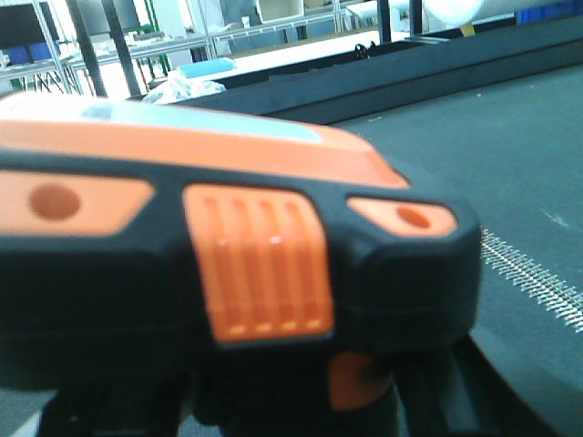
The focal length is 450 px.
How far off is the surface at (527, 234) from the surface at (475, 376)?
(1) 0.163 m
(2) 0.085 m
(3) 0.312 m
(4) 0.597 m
3
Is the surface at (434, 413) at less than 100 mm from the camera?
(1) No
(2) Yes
2
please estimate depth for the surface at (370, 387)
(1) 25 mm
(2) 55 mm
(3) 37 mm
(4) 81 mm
4
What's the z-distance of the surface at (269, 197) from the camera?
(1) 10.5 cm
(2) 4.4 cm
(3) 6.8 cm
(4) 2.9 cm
3
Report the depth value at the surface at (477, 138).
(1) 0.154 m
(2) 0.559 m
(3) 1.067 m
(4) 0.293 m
2
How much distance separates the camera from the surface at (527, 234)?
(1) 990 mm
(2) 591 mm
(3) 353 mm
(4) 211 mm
3
